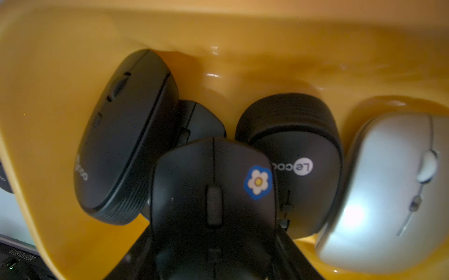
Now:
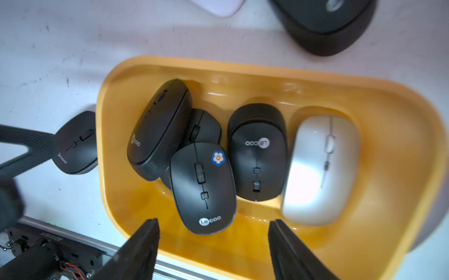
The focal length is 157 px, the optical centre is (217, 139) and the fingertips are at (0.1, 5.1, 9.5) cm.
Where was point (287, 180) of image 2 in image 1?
[337, 221]
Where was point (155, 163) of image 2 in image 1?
[125, 202]
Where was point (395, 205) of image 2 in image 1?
out of view
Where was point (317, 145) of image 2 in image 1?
[401, 168]
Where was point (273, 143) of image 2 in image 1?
[319, 168]
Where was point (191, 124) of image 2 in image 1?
[177, 127]
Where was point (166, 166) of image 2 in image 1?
[144, 201]
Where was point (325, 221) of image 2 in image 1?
[383, 270]
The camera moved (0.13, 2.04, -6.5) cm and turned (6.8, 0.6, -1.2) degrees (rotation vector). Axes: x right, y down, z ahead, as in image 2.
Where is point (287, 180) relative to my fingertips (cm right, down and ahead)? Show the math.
Same point in image 1: (337, 221)
Lens distortion: small
Without the rotation = (337, 221) rotated by (-6.8, -0.6, 1.2) degrees = (341, 248)
Shift in y = 248 - 180 = 68 px
Pixels from centre = 248 - 139 = 109 px
Depth = (focal length * move down - pixels from centre * move ahead) / shift = (157 * 2.04 - 109 * (-6.5)) / 68 = (320.28 - (-708.5)) / 68 = 1028.78 / 68 = 15.1 cm
Right of the camera ~ 6.7 cm
Down from the camera ~ 3.6 cm
From the fingertips = (right, down, depth) - fingertips = (6.7, 3.6, 15.1) - (0.1, 5.1, 9.5) = (6.6, -1.5, 5.6) cm
Is that point where the fingertips would close? no
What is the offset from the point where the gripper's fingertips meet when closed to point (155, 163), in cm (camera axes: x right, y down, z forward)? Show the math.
Same point in image 1: (125, 202)
Lens distortion: small
Without the rotation = (125, 202) rotated by (-6.8, -0.6, 1.2) degrees = (116, 223)
Shift in y = 223 - 163 = 60 px
Pixels from centre = 223 - 139 = 84 px
Depth = (focal length * move down - pixels from centre * move ahead) / shift = (157 * 2.04 - 84 * (-6.5)) / 60 = (320.28 - (-546)) / 60 = 866.28 / 60 = 14.4 cm
Right of the camera = (x - centre x) * depth / focal length = (155 - 217) * 14.4 / 157 = -5.7 cm
Down from the camera = (y - centre y) * depth / focal length = (163 - 139) * 14.4 / 157 = 2.2 cm
From the fingertips = (right, down, depth) - fingertips = (-5.7, 2.2, 14.4) - (0.1, 5.1, 9.5) = (-5.8, -2.9, 4.9) cm
Is that point where the fingertips would close? no
